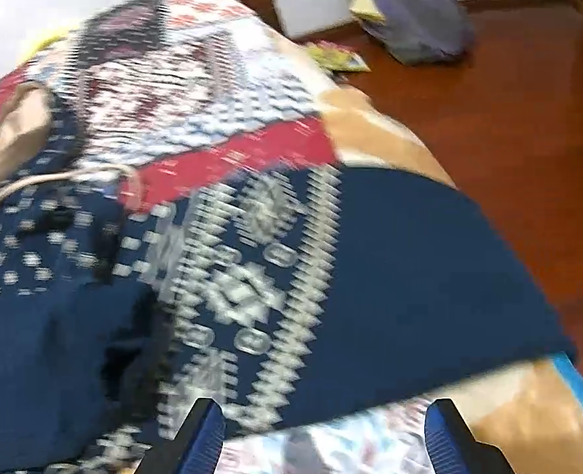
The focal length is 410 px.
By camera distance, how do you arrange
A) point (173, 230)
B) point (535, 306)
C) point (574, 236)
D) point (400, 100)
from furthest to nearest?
point (400, 100), point (574, 236), point (173, 230), point (535, 306)

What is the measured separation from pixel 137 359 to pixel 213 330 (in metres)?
0.038

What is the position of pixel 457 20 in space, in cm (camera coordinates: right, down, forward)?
(49.8, -70.7, 108.7)

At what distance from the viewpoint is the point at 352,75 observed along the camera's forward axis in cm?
121.3

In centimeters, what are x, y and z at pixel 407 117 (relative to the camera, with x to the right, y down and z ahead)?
(30.3, -32.9, 103.6)

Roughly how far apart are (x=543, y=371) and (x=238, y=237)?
0.560 feet

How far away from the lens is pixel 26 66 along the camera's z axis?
2.000ft

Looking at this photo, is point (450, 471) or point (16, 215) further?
point (16, 215)

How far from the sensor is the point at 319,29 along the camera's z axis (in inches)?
53.23

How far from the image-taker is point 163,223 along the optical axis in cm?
23.6

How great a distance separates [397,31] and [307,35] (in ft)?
1.220

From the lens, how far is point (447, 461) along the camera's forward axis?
82 millimetres

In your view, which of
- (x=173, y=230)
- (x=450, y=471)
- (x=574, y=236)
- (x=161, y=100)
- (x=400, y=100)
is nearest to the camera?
(x=450, y=471)

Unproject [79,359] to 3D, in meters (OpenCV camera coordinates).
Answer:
(-0.104, 0.055, 0.172)

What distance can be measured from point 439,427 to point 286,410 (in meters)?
0.073

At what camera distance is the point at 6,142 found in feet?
1.399

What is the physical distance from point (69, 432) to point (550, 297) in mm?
764

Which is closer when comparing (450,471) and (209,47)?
(450,471)

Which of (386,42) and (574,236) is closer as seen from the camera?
(574,236)

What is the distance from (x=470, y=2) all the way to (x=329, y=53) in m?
0.671

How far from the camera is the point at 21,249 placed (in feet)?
0.829

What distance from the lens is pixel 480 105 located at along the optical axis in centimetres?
100.1

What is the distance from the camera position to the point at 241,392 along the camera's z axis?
0.157 meters
